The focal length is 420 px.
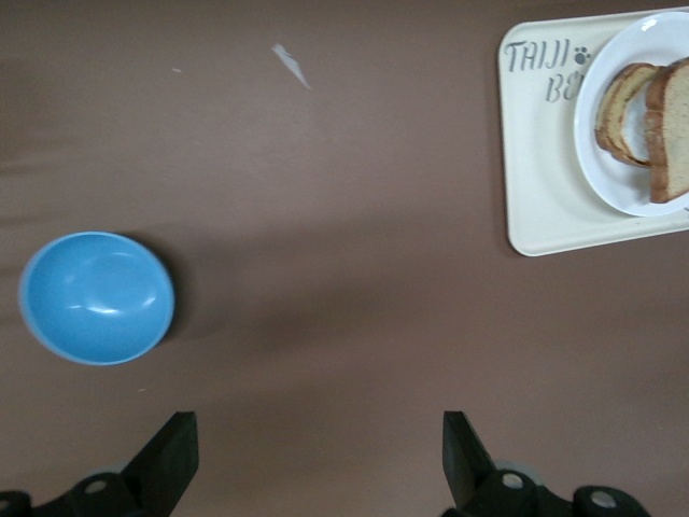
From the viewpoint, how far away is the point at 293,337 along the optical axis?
492mm

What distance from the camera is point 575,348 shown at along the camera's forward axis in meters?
0.557

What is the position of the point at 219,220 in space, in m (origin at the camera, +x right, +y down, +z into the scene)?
(-0.140, -0.047, 0.453)

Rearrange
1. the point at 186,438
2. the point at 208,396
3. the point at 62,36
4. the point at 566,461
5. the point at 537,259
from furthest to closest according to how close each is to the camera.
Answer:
the point at 566,461 > the point at 537,259 > the point at 208,396 > the point at 62,36 > the point at 186,438

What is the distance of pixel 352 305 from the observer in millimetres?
496

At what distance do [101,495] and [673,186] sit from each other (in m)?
0.569

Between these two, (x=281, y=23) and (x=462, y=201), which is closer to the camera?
(x=281, y=23)

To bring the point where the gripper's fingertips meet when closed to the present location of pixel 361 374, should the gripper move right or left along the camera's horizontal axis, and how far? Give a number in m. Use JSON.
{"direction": "right", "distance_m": 0.027}

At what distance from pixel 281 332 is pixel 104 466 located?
0.863ft

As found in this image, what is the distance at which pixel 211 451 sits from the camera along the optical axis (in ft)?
1.655

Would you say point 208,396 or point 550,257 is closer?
point 208,396

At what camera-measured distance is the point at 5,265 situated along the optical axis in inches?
16.88

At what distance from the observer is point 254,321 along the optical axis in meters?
0.481

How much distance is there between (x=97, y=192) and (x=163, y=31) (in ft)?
0.573

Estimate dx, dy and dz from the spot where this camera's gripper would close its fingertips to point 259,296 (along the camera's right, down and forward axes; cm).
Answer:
(-9.0, -2.4, 31.2)

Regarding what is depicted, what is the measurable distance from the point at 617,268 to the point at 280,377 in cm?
45.6

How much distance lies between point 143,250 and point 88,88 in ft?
0.564

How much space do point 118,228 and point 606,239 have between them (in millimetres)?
581

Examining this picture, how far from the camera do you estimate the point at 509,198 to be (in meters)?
0.498

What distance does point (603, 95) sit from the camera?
48.8 cm

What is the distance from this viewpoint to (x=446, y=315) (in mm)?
518

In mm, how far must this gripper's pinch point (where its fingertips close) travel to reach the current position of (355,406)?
378

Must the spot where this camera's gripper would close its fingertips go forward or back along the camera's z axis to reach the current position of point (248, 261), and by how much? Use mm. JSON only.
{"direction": "forward", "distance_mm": 302}

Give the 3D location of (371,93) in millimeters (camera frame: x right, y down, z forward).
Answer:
(26, -185, 452)

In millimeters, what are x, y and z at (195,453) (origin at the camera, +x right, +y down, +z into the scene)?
(-55, 68, 148)

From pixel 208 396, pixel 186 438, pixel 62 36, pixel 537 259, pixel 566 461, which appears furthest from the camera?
pixel 566 461

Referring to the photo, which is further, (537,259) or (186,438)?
(537,259)
